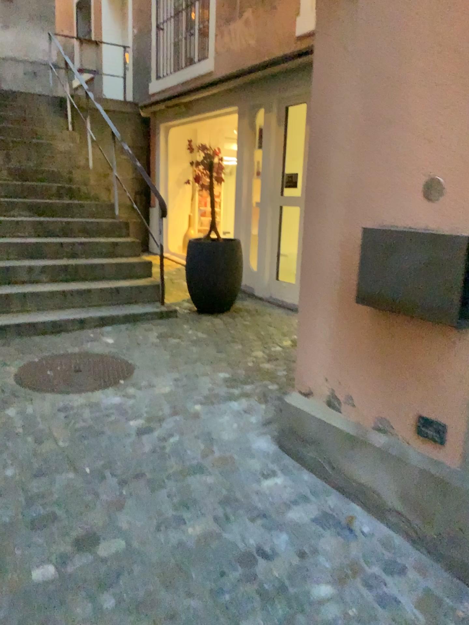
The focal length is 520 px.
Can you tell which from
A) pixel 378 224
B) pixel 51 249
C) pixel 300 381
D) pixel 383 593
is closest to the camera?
pixel 383 593

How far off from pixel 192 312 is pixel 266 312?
0.70 metres

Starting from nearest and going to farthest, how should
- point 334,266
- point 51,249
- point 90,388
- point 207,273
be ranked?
point 334,266, point 90,388, point 207,273, point 51,249

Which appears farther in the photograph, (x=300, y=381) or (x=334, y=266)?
(x=300, y=381)

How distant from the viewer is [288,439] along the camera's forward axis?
2469 millimetres

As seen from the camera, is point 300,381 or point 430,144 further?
point 300,381

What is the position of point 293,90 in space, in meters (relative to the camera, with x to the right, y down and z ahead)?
(0.54, -1.95, 4.72)

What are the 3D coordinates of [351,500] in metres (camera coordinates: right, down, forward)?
(0.47, 0.78, 2.08)

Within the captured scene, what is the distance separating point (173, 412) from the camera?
2.82m

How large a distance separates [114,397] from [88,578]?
4.58 feet

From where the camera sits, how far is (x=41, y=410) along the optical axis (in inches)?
110

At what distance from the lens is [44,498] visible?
204 centimetres

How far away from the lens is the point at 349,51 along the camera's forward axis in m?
1.96

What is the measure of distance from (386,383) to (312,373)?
1.28 feet

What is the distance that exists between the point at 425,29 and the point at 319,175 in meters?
0.63

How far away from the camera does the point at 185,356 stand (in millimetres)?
3697

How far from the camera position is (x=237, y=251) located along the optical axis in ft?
15.7

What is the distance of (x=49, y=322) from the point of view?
4.16 metres

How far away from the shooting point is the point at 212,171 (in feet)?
15.4

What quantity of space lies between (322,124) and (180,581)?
1.75 metres

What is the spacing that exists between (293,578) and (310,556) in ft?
0.41

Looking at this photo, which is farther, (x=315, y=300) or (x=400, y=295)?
(x=315, y=300)

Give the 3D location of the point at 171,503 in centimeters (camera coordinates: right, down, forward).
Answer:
(-25, 78, 205)
